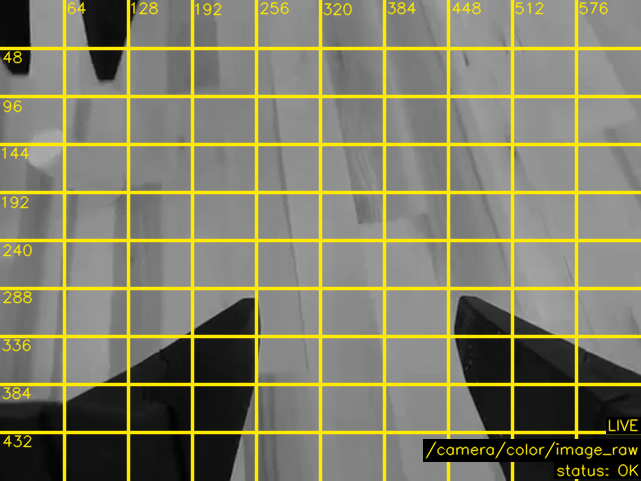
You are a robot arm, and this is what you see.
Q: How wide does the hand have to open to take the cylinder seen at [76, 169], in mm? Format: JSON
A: {"value_mm": 29}
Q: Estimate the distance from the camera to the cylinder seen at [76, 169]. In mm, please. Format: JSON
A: {"value_mm": 289}
